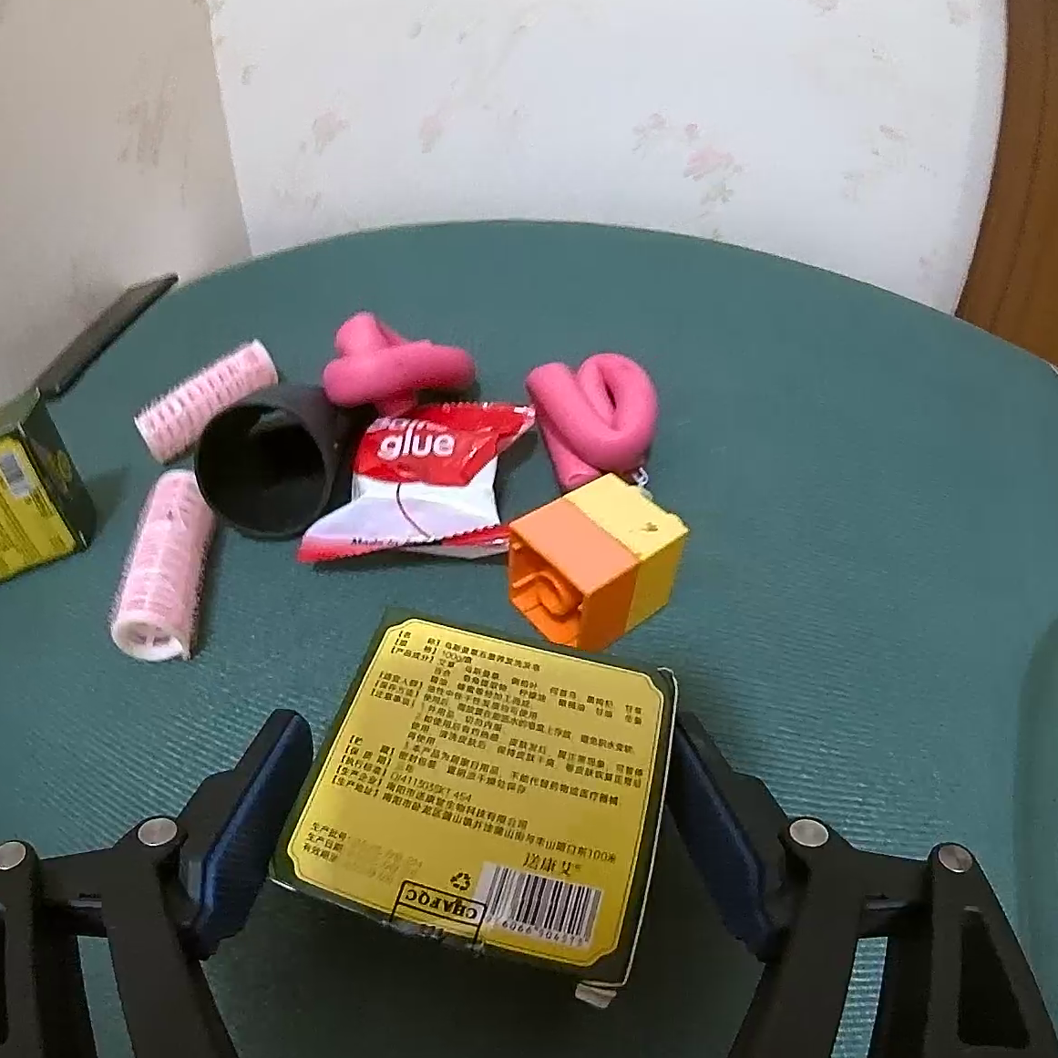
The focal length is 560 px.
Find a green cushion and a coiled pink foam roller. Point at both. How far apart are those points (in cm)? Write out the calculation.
Green cushion: at (901, 503), depth ≈ 17.5 cm
Coiled pink foam roller: at (380, 367), depth ≈ 18.7 cm
Difference across the image ≈ 20.7 cm
Depth difference = 18.7 − 17.5 = 1.2 cm
Total distance = √(difference across the image² + depth difference²) = √(20.7² + 1.2²) = 20.7 cm
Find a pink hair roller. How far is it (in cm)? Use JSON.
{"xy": [172, 420], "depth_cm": 21.9}
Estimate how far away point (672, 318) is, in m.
0.233
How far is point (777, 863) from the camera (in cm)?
6.6
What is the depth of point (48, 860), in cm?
6.1
